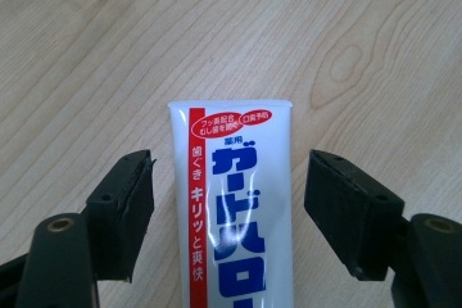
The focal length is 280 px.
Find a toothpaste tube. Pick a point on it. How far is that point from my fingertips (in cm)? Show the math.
Where the fingertips would meet: at (224, 172), depth ≈ 11.4 cm
Toothpaste tube: at (231, 134), depth ≈ 12.9 cm
Ahead = object depth − fingertip depth = 12.9 − 11.4 = 1.5 cm
Right of the fingertips ≈ 0.5 cm
Down from the fingertips ≈ -1.7 cm
Straight-line distance = √(ahead² + right² + down²) = √(1.5² + 0.5² + (-1.7)²) = 2.3 cm
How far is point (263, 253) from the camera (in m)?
0.107
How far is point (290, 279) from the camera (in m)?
0.112
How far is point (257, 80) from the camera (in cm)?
15.0
